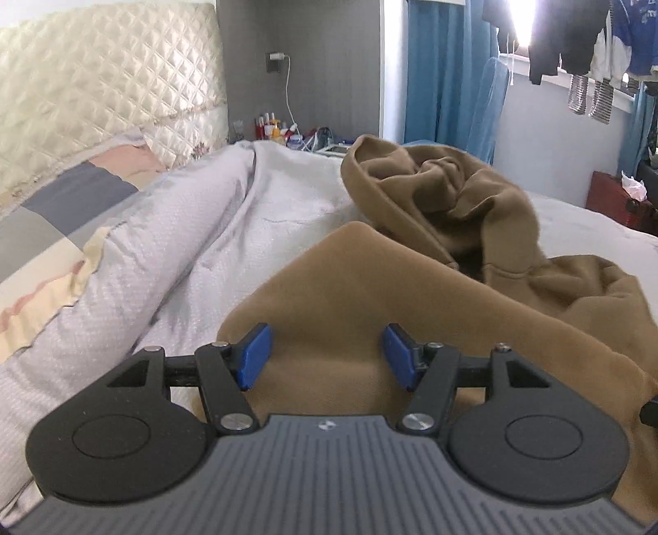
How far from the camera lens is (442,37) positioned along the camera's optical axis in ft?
4.909

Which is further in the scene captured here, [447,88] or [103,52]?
[447,88]

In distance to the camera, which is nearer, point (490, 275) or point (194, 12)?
point (490, 275)

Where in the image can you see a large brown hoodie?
[370, 288]

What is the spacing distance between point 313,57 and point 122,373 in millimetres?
1357

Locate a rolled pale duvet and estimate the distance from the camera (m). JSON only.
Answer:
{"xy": [144, 246], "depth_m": 0.292}

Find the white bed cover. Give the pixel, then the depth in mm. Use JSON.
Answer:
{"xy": [287, 197], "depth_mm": 536}

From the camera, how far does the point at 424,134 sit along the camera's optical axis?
6.193 feet

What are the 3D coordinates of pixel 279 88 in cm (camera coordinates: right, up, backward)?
(-21.9, 73.6, -118.9)

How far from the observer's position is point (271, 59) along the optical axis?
1.085 meters

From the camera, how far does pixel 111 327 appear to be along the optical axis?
0.757 feet

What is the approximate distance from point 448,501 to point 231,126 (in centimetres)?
113.1

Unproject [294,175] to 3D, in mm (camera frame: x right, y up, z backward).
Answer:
(-70, 162, -589)

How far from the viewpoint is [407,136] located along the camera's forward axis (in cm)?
190.8

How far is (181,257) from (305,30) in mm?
1186

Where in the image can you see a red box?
[617,197]

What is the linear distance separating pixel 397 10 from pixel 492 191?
137.4 cm

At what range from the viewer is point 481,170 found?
445 millimetres

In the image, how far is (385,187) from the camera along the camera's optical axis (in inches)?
14.56

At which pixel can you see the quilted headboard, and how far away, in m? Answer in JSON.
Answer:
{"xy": [103, 82], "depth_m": 0.466}

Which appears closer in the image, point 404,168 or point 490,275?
point 490,275

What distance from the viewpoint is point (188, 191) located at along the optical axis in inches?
15.55
